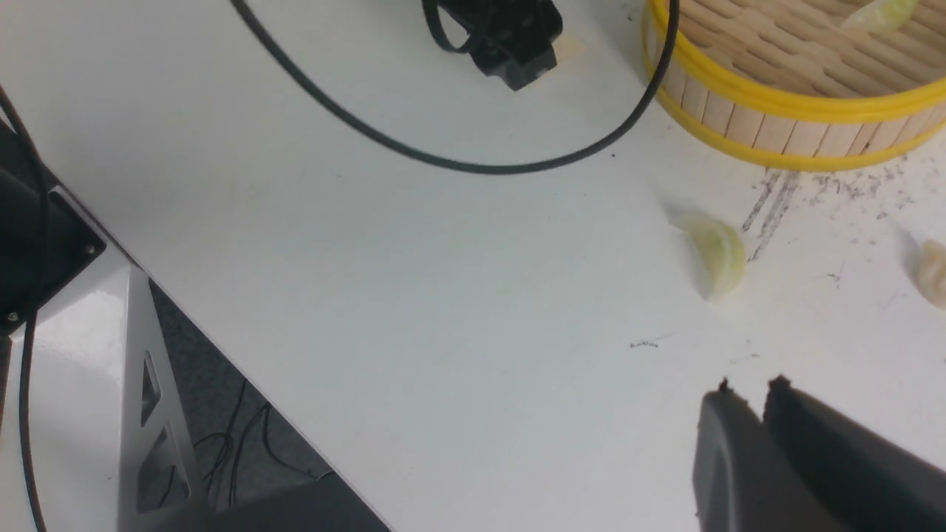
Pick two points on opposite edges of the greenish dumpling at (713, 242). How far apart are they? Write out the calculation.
Actual size ≈ 5.1 cm
Edges: (700, 214), (734, 287)
Apparent size = √((734 - 700)² + (287 - 214)²) = 81 px
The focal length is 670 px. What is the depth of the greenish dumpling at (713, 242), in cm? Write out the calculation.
Depth = focal length · actual size / apparent size = 670 · 5.1 / 81 = 42.2 cm
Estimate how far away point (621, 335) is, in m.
0.418
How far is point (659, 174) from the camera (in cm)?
46.0
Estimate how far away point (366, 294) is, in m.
0.459
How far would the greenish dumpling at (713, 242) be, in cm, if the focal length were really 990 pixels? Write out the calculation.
Depth = focal length · actual size / apparent size = 990 · 5.1 / 81 = 62.3 cm
